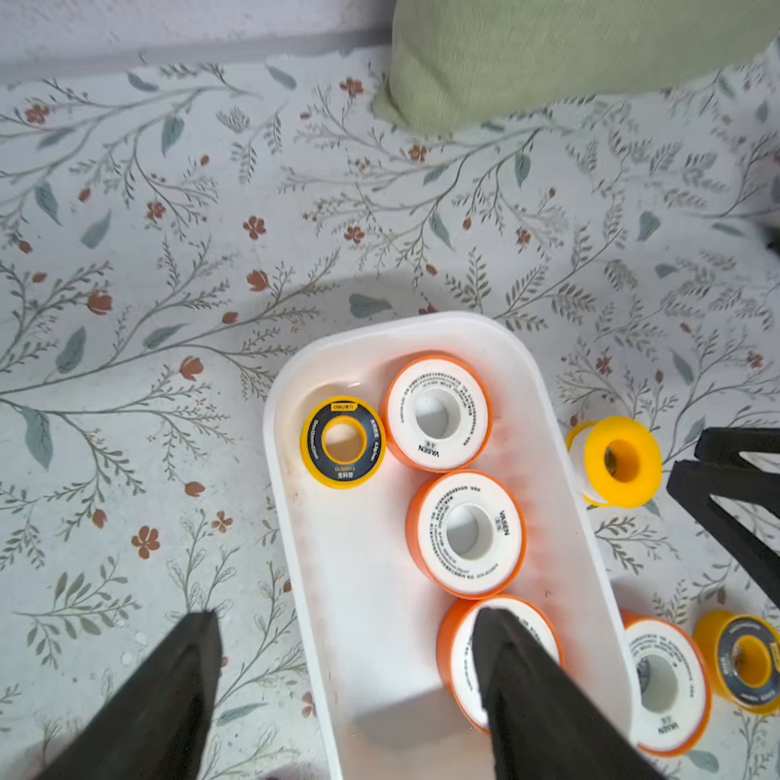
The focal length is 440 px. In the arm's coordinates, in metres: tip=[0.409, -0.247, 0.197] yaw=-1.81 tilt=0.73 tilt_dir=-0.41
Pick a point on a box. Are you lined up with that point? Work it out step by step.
Box: at (357, 608)
Where the gripper would land if it went straight down: (318, 551)
Gap right in the image ~ 0.024 m
Gap up in the image ~ -0.032 m
Image right, in the arm's axes = (cos(yaw), sin(yaw)) = (cos(-1.81), sin(-1.81)) = (-0.237, -0.972)
Image up, in the arm's axes = (-sin(yaw), cos(yaw)) = (0.972, -0.237)
Move = gap right * image right + gap up * image up = 0.024 * (-0.237, -0.972) + (-0.032) * (0.972, -0.237) = (-0.037, -0.016) m
New position = tip + move = (0.409, -0.247) + (-0.037, -0.016) = (0.372, -0.263) m
Distance to move = sqrt((-0.037)**2 + (-0.016)**2) = 0.040 m
Lined up (within 0.02 m)? 0.040 >= 0.02, so no
